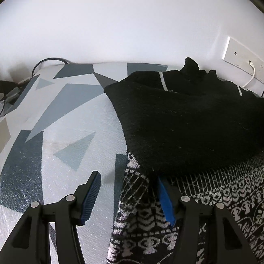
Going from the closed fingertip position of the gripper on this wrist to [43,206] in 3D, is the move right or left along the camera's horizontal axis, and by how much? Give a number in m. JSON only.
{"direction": "left", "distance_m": 0.057}

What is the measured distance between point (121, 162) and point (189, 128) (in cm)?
8.7

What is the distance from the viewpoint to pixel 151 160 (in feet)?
0.35

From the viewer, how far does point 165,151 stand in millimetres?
112

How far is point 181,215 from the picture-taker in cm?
6.0

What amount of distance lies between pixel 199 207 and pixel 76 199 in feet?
0.27

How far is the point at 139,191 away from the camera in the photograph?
95 mm

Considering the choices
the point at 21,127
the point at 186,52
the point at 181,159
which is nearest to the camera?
the point at 181,159

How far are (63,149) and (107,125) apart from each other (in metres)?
0.07

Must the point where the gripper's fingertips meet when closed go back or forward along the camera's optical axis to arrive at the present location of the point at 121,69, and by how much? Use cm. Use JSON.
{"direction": "forward", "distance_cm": 12.5}

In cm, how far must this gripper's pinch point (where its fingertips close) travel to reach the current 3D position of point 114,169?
1.6

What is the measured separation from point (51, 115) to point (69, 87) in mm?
77

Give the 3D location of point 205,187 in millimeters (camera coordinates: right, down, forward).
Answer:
(79, 57, 106)

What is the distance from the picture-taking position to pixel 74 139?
0.15m

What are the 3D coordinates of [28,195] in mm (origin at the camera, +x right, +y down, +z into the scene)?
(-131, 79, 102)

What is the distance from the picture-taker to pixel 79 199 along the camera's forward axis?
0.233 feet

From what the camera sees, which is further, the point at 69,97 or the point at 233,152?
the point at 69,97

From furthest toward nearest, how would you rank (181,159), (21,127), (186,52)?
(186,52) > (21,127) > (181,159)

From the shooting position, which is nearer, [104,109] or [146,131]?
[146,131]

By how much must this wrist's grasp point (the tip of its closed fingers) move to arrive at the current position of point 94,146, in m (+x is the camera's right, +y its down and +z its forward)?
(-0.041, -0.026, 0.023)

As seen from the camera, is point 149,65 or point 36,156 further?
point 149,65

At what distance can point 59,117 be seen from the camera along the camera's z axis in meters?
0.17

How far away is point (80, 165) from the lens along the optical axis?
135 mm

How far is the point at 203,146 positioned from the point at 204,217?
81mm

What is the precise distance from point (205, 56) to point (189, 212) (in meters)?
0.32

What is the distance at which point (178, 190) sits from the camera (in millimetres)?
83

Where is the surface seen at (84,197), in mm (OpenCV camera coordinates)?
(-33, 45, 73)
